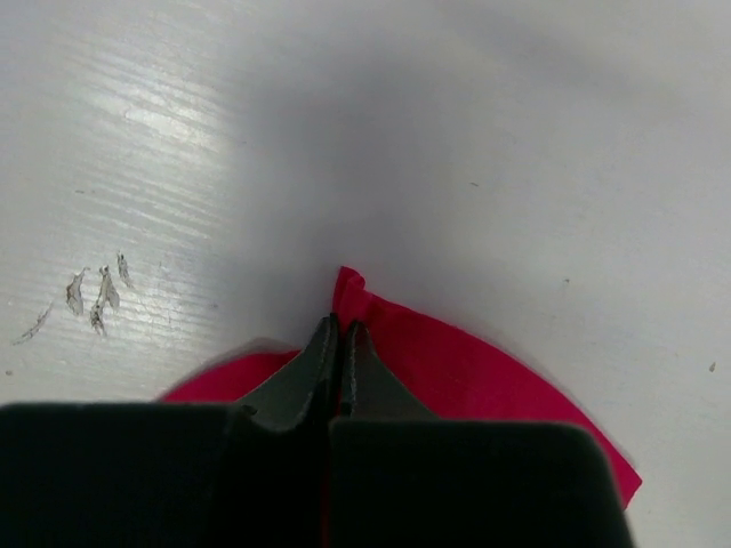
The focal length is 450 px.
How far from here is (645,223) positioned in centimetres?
16.8

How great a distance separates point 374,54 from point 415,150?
0.101 feet

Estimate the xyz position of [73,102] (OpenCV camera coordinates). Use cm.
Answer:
(-7.9, -4.7, 12.0)

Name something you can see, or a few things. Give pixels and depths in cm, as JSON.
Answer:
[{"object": "red cloth", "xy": [457, 365], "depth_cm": 16.4}]

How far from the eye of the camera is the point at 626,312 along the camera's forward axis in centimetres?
17.8

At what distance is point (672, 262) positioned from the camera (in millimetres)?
176

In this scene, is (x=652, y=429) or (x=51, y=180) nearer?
(x=51, y=180)

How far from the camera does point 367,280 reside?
15.2 centimetres

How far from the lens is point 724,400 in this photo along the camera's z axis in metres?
0.206

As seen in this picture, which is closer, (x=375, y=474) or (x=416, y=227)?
(x=375, y=474)

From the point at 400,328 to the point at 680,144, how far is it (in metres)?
0.122

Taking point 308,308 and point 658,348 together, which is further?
point 658,348

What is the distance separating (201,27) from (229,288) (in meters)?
0.075

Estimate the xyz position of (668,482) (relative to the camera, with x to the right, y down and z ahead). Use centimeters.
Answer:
(14.8, 10.0, 21.5)

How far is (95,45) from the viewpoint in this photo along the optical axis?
0.117 metres

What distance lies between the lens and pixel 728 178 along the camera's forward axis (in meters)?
0.169

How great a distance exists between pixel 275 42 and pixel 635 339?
17.5cm

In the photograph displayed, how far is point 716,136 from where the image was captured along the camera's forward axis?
16.2cm
